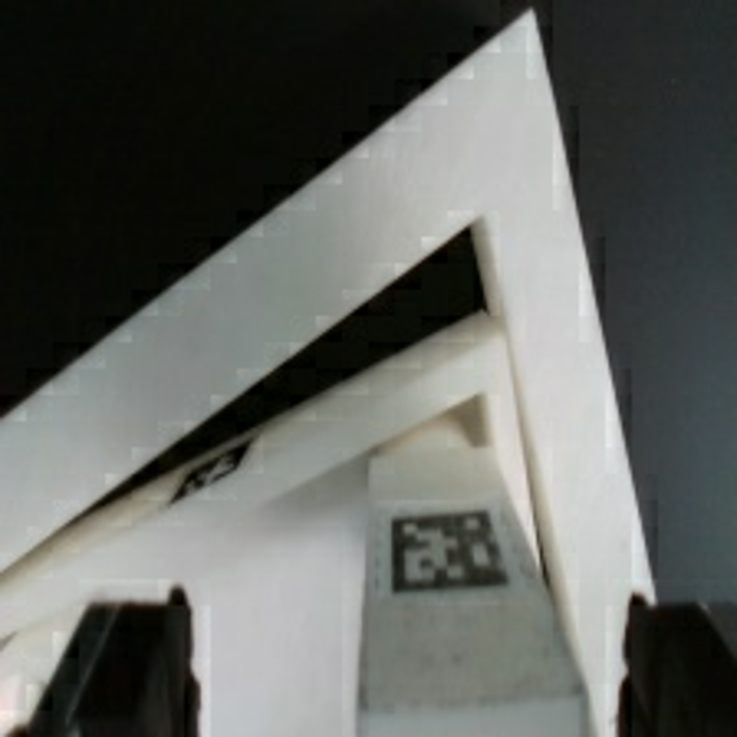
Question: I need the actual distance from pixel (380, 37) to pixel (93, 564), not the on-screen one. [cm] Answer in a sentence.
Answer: They're about 11.0cm apart.

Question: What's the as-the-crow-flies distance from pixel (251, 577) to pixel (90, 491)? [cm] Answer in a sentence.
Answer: That's roughly 4.9cm.

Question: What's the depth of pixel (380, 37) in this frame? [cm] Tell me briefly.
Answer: About 14.5cm from the camera.

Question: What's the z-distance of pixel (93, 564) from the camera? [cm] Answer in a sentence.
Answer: The camera is 13.5cm from pixel (93, 564).

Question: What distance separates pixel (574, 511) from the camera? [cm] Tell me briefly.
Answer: Depth: 12.8cm.

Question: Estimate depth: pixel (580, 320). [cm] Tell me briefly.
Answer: Roughly 12.3cm.

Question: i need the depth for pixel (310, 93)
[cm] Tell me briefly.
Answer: Close to 14.7cm.

